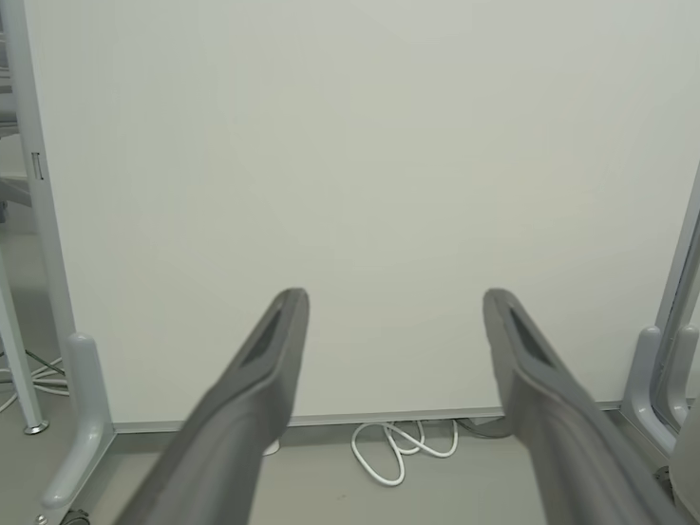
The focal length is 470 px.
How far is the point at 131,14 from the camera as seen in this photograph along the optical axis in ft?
1.960

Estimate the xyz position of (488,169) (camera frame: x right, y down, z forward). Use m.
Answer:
(0.206, -0.138, 0.668)

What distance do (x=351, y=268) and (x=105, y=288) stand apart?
358mm

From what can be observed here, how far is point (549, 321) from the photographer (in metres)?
0.755

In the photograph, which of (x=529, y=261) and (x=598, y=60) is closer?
(x=598, y=60)

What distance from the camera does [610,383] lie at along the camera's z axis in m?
0.807

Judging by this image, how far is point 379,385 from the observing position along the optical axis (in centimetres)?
78.9

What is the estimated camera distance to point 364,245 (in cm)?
70.4

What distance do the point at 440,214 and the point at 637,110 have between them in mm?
334

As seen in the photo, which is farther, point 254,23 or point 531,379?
point 254,23

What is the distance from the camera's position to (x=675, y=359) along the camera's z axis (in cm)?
78.5

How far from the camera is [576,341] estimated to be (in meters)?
0.774

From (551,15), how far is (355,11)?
264mm

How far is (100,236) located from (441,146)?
49.7cm

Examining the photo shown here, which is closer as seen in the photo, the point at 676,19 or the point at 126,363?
the point at 676,19

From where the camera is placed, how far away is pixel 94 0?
23.29 inches

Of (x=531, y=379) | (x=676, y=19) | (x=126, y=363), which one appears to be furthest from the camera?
(x=126, y=363)

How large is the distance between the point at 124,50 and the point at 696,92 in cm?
80.0

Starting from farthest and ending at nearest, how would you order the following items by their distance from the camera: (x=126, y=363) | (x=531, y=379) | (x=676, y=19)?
(x=126, y=363), (x=676, y=19), (x=531, y=379)

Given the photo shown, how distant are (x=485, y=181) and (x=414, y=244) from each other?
0.143m

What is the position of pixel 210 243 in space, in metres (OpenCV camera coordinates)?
(-0.198, -0.027, 0.698)

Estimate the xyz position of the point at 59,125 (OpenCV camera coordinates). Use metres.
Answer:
(-0.372, -0.176, 0.641)

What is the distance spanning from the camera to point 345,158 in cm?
65.9
